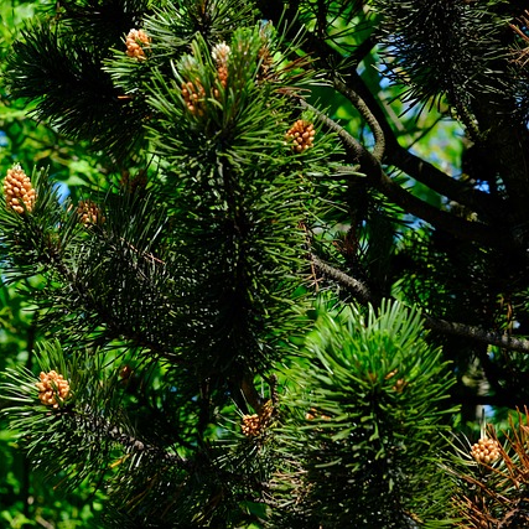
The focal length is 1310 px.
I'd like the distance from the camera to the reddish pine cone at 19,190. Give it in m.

approx. 0.936m

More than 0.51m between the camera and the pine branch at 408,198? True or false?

true

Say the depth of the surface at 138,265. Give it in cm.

approx. 94.6cm

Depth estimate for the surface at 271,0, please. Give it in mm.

approx. 1025mm

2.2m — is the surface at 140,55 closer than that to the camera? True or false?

true

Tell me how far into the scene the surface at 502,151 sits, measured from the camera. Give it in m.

approx. 0.990m

